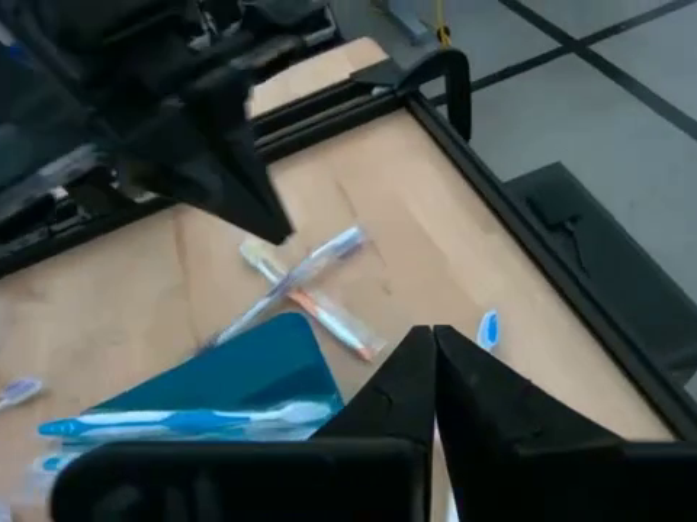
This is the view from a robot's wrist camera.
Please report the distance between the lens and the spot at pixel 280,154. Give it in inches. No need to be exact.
About 22 in from the camera.
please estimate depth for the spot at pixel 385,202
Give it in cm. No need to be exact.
Somewhere near 48 cm.
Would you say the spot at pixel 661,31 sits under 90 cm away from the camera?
no
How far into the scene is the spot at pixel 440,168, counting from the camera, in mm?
Its depth is about 491 mm.
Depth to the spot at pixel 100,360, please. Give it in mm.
448 mm.
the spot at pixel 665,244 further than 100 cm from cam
yes
